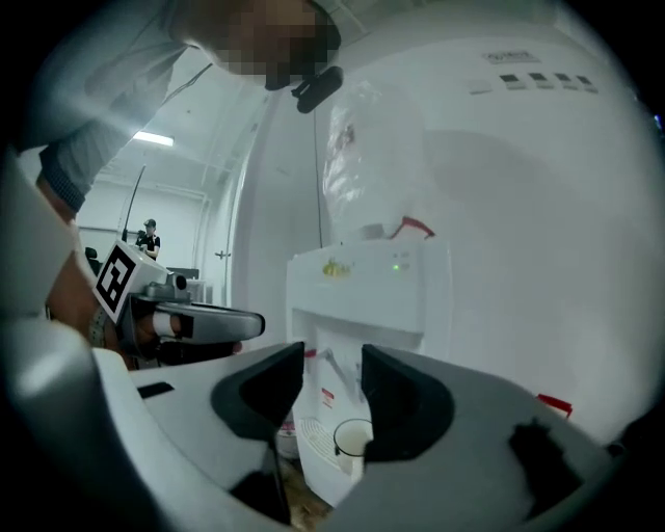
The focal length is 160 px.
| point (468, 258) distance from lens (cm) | 29.4 |
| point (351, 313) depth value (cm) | 20.6 |
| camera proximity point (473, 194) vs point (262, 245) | point (473, 194) |
